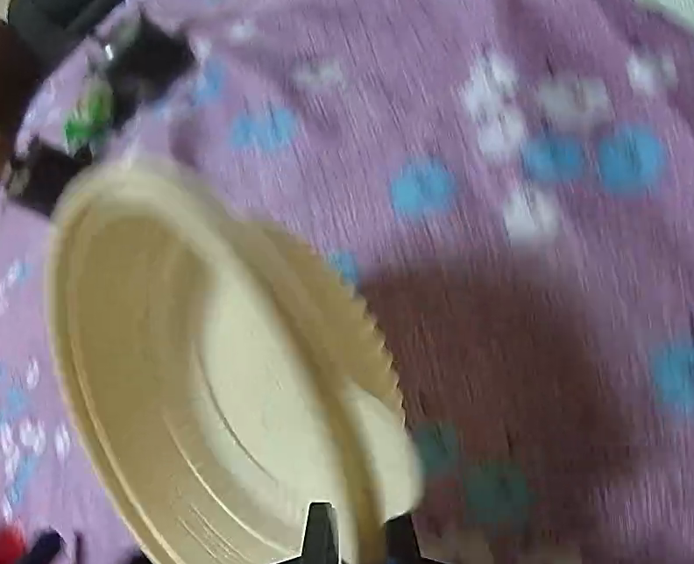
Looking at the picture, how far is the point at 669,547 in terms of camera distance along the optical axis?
0.111 m

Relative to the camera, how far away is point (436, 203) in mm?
197

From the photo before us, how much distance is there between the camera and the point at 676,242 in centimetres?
14.2

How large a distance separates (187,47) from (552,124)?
293 mm

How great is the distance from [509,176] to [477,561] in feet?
0.423

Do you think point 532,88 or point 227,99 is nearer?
point 532,88

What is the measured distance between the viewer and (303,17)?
0.300 m

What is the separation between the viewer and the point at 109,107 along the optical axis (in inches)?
15.84

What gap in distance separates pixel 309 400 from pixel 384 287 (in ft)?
0.328

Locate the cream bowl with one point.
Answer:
(218, 404)

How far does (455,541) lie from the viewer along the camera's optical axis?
0.477 ft

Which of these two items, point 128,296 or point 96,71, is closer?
point 128,296

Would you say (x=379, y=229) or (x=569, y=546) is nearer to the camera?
(x=569, y=546)

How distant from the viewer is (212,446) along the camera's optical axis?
180 mm

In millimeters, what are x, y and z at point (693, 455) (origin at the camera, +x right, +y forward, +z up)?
(94, 118, -43)

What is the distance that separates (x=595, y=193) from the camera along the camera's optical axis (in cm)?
16.3

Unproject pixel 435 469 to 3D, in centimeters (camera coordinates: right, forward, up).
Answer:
(2.8, 15.9, -5.8)

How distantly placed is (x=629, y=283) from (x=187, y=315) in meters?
0.140
